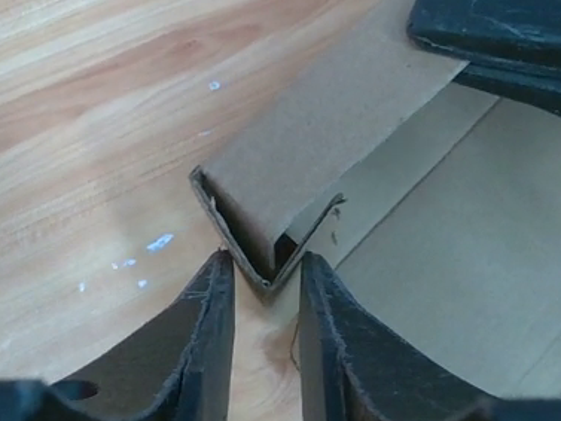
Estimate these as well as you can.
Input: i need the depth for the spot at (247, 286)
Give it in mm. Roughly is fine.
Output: About 203 mm.
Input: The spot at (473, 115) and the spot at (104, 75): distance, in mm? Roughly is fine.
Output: My estimate is 122 mm.
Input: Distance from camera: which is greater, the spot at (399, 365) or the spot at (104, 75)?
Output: The spot at (104, 75).
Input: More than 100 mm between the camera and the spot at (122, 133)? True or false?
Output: True
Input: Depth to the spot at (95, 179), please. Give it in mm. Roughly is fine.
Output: 200 mm, roughly.
